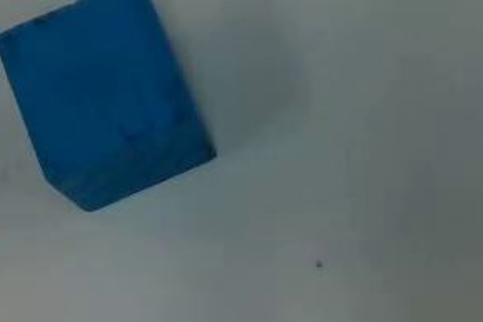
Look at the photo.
Can I get the width of the block? Reply in plain English.
Answer:
Roughly 1.9in.
How far away from the viewer does the block sit? Reply in plain English.
Answer:
Maybe 11.9in.
